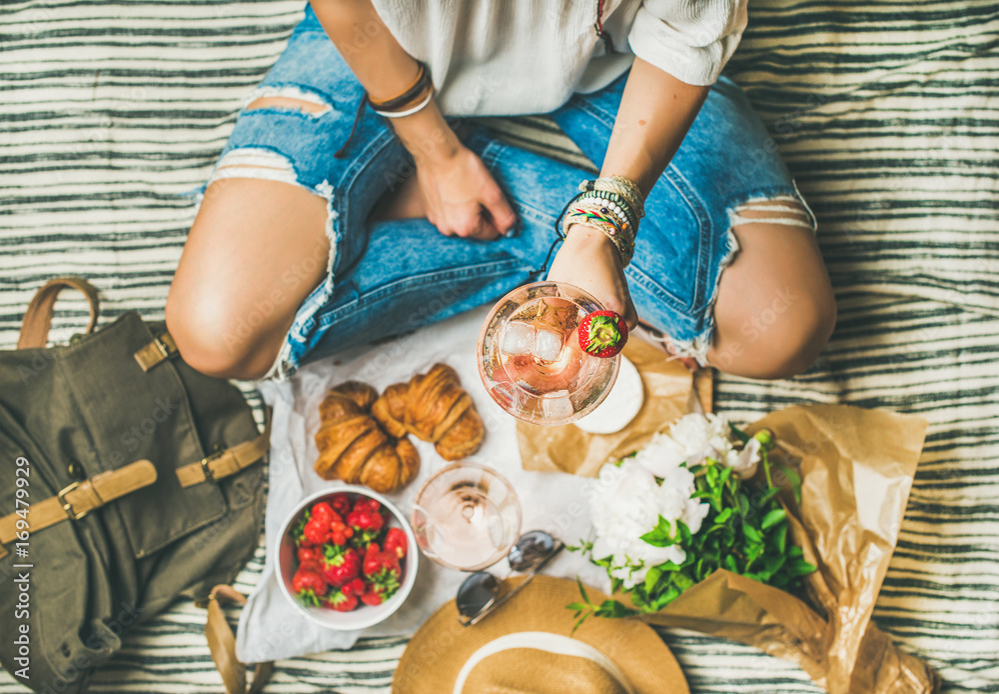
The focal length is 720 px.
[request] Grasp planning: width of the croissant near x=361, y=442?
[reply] About 3.4 in.
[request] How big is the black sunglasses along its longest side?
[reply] About 5.2 in.
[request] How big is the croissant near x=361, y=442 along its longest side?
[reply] About 5.1 in.
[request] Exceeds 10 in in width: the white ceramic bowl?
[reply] No.
